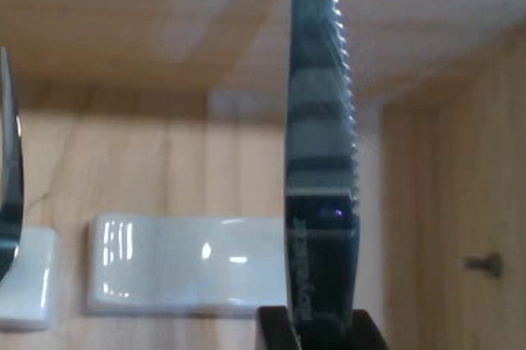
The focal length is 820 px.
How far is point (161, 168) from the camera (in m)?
0.295
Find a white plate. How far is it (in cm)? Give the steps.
Position in the image: (156, 265)
Endpoints: (186, 314), (188, 218)
Span in the image = √((188 − 186)² + (314 − 218)²) = 96 px
Physical span ≈ 3.2 cm
Depth = focal length × physical span ÷ span in the image = 820 × 3.2 ÷ 96 = 27.3 cm
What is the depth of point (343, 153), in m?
0.167
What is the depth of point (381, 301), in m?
0.290
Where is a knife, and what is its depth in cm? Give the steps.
Position in the image: (320, 118)
Endpoints: (286, 167), (355, 167)
Span in the image = 355 − 286 = 69 px
Physical span ≈ 1.4 cm
Depth = focal length × physical span ÷ span in the image = 820 × 1.4 ÷ 69 = 16.6 cm
